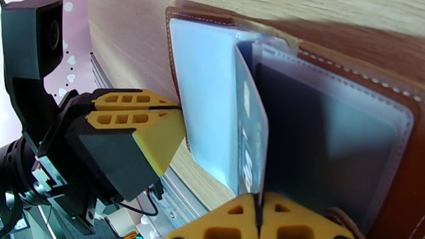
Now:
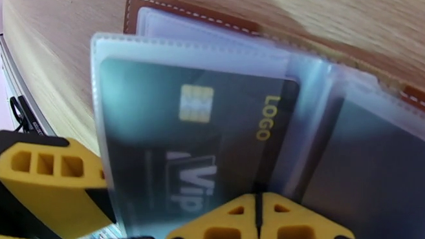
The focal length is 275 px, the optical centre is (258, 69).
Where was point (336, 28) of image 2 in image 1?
out of view
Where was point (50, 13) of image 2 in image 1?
[125, 25]
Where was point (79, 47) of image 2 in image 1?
[144, 45]
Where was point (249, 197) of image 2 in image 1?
on the gripper
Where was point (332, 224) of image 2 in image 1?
on the gripper
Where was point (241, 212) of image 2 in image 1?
on the gripper
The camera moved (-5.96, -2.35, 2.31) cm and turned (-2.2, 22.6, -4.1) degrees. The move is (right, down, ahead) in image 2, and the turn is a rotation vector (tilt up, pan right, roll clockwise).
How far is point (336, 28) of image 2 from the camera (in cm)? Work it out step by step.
In image 1: out of view, so can't triangulate
Estimated depth ≈ 7.1 cm
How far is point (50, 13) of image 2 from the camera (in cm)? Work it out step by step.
In image 1: (125, 25)
Lens distortion: too large to triangulate
Estimated depth ≈ 15.4 cm
